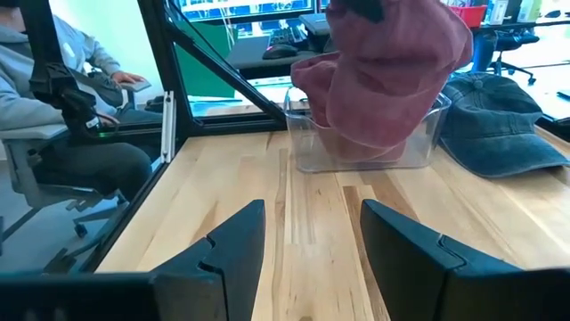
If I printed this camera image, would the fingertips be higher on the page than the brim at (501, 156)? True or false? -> false
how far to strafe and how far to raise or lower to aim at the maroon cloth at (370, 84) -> right 93mm, then up 18mm
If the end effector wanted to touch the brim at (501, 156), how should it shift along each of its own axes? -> right 308mm, then down 89mm, then forward 313mm
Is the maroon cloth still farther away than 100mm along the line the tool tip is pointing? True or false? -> true
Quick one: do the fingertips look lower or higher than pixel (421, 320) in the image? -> higher
